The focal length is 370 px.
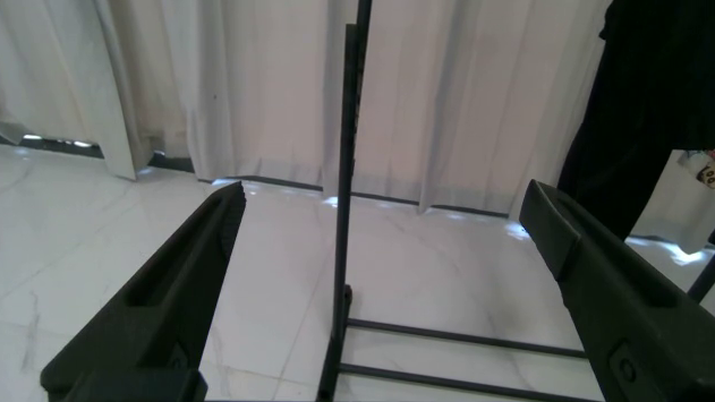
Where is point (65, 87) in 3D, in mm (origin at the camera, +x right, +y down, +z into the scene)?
(-1235, -480, 1535)

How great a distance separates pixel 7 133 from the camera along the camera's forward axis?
1706mm

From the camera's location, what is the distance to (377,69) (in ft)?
4.467

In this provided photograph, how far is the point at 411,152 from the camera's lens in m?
1.502

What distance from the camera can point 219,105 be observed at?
1473mm

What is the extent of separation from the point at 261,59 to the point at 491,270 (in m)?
1.139

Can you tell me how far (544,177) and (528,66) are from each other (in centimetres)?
42.2

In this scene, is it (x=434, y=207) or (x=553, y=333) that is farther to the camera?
(x=434, y=207)

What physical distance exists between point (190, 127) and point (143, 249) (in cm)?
54.0

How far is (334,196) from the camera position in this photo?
1.569m

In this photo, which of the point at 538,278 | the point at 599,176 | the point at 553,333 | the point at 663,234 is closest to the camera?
the point at 599,176

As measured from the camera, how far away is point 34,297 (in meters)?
0.988

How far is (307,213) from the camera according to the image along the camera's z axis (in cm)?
145.5

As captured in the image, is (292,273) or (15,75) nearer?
(292,273)

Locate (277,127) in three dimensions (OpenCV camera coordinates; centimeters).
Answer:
(-33.0, -30.4, 152.5)

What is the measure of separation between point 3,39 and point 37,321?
4.163 feet

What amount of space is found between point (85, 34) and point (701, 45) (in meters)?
1.710

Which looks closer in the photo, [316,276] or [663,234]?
[316,276]

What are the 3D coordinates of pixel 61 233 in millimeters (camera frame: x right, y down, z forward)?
(-1000, 111, 1227)

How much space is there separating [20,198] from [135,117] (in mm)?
516

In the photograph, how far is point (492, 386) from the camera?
86.6 centimetres

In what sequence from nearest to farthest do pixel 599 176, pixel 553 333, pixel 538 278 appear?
pixel 599 176 < pixel 553 333 < pixel 538 278

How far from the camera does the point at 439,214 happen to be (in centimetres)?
154.5
